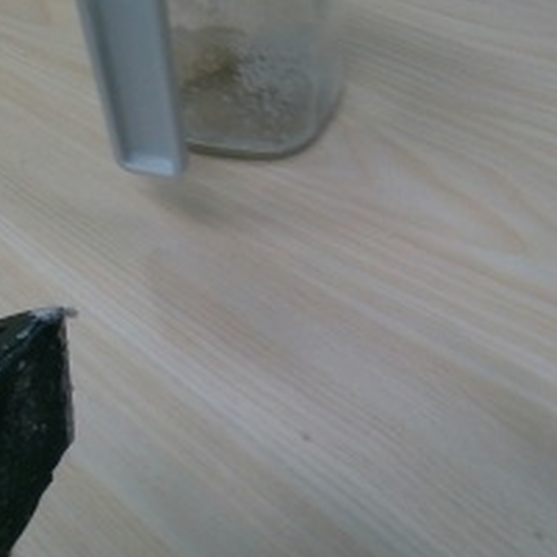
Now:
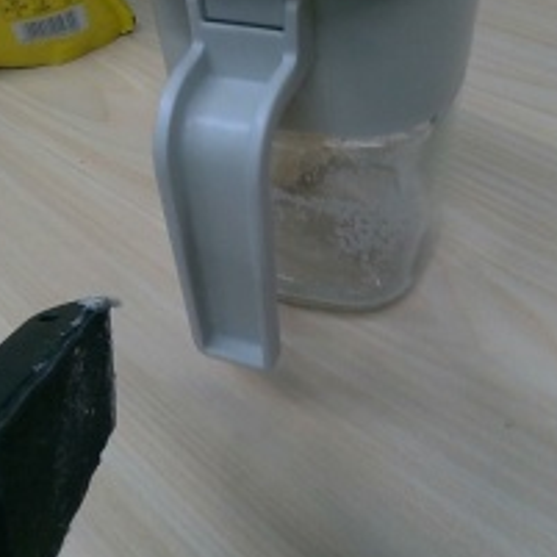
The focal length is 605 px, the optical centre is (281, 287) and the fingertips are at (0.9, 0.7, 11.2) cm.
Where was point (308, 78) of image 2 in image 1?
out of view
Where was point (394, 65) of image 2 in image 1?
out of view
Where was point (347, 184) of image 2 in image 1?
[242, 18]
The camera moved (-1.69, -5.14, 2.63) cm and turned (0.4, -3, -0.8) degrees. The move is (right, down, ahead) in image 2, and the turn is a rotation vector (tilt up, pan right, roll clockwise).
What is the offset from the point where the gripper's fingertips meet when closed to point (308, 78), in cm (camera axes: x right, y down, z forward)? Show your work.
In image 1: out of view, so can't triangulate
Depth by eye ≈ 12.6 cm
Right of the camera = (x - centre x) × depth / focal length = (308 - 281) × 12.6 / 605 = 0.6 cm
Down from the camera = (y - centre y) × depth / focal length = (78 - 287) × 12.6 / 605 = -4.4 cm
Offset = (right, down, depth) - fingertips = (0.6, -4.4, 12.6) - (0.9, 0.7, 11.2) = (-0.3, -5.1, 1.4) cm
Between the fingers? no
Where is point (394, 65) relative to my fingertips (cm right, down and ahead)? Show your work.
In image 1: out of view, so can't triangulate
Depth by eye ≈ 12.6 cm
Right of the camera = (x - centre x) × depth / focal length = (394 - 281) × 12.6 / 605 = 2.4 cm
Down from the camera = (y - centre y) × depth / focal length = (65 - 287) × 12.6 / 605 = -4.6 cm
Offset = (right, down, depth) - fingertips = (2.4, -4.6, 12.6) - (0.9, 0.7, 11.2) = (1.5, -5.3, 1.4) cm
Between the fingers? no
